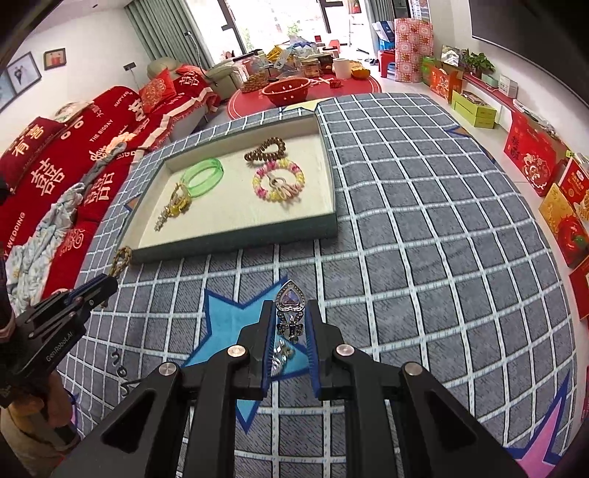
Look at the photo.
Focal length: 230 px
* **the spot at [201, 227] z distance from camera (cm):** 26.6
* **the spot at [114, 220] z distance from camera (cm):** 37.2
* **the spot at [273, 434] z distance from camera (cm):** 13.3
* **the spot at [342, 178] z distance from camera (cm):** 25.6
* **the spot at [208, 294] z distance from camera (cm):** 21.5
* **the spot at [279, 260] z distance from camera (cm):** 21.5
